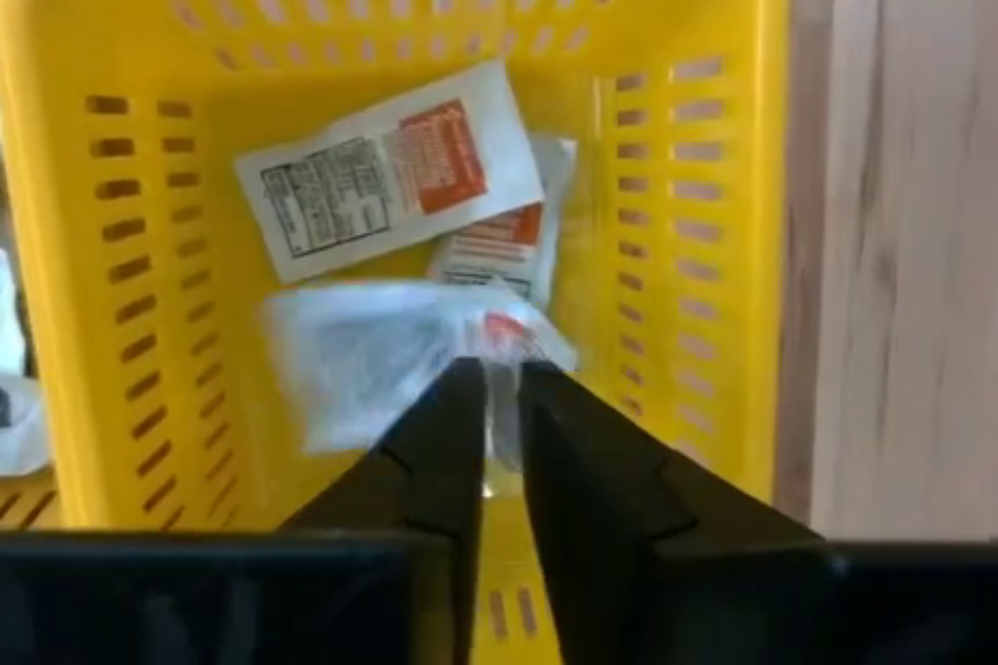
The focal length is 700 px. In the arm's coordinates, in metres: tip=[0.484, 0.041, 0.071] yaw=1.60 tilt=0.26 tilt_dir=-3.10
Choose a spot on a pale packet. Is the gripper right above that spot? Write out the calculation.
Pale packet: at (361, 355)
Going straight down, the gripper lands at: (490, 352)
Error right in the image ~ -0.029 m
Error up in the image ~ 0.000 m
Image right, in the arm's axes = (cos(yaw), sin(yaw)) = (cos(1.60), sin(1.60)) = (-0.029, 1.000)
Image up, in the arm's axes = (-sin(yaw), cos(yaw)) = (-1.000, -0.029)
Move = error right * image right + error up * image up = -0.029 * (-0.029, 1.000) + 0.000 * (-1.000, -0.029) = (0.001, -0.029) m
Goal = tip + move = (0.484, 0.041) + (0.001, -0.029) = (0.485, 0.012) m
Distance to move = sqrt(0.001**2 + (-0.029)**2) = 0.029 m
Lined up (within 0.02 m)? 0.029 >= 0.02, so no
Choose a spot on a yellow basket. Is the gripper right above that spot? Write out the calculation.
Yellow basket: at (694, 212)
Going straight down, the gripper lands at: (490, 352)
Error right in the image ~ 0.034 m
Error up in the image ~ 0.030 m
Image right, in the arm's axes = (cos(yaw), sin(yaw)) = (cos(1.60), sin(1.60)) = (-0.029, 1.000)
Image up, in the arm's axes = (-sin(yaw), cos(yaw)) = (-1.000, -0.029)
Move = error right * image right + error up * image up = 0.034 * (-0.029, 1.000) + 0.030 * (-1.000, -0.029) = (-0.031, 0.033) m
Goal = tip + move = (0.484, 0.041) + (-0.031, 0.033) = (0.453, 0.074) m
Distance to move = sqrt((-0.031)**2 + 0.033**2) = 0.045 m
Lined up (within 0.02 m)? 0.045 >= 0.02, so no
